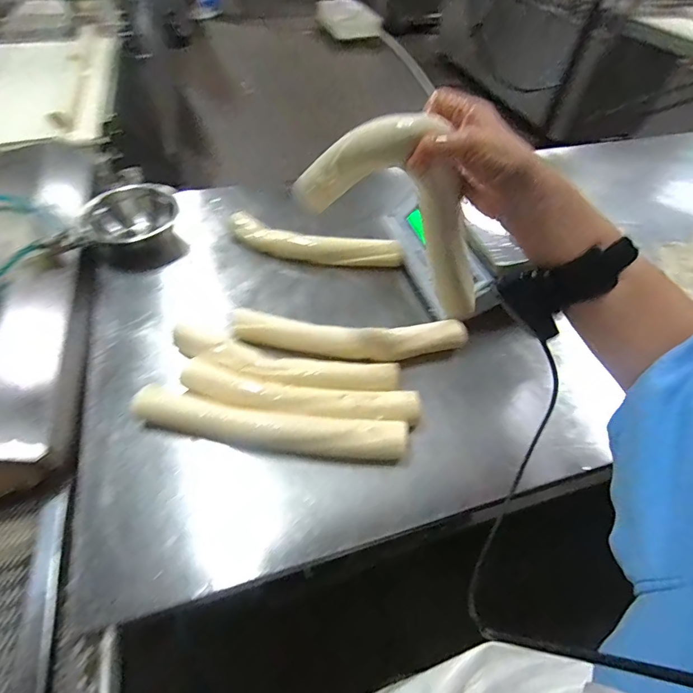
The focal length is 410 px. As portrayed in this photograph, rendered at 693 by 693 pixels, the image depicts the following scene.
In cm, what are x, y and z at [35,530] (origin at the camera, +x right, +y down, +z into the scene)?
(-35.8, 21.2, 46.9)

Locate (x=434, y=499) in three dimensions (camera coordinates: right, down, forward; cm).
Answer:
(11.1, 19.3, 51.3)

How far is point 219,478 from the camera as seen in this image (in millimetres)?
505

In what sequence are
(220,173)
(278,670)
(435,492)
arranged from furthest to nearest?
(220,173), (278,670), (435,492)

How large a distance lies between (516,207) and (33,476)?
0.580 meters

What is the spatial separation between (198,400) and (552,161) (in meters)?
1.114

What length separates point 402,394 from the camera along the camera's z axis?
549 millimetres

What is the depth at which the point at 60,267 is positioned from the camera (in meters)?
0.649

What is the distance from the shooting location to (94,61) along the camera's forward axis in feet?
4.180

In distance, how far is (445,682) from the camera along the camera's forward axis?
0.446 m

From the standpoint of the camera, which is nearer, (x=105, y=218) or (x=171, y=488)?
(x=171, y=488)

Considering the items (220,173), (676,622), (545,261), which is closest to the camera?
(676,622)

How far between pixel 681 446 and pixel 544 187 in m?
0.202

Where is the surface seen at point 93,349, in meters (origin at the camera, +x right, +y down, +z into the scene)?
(-0.381, 0.004, 0.613)

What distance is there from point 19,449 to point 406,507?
45.3cm

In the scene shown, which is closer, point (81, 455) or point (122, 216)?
point (81, 455)

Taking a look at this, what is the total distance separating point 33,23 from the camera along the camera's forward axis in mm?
1442

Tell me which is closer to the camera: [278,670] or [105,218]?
[278,670]

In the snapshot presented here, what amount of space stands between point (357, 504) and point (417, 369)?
22.4cm

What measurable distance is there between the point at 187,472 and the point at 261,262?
0.400m

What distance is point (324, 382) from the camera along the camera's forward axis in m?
0.555

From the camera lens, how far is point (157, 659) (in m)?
0.713

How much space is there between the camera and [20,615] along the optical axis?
0.423 m
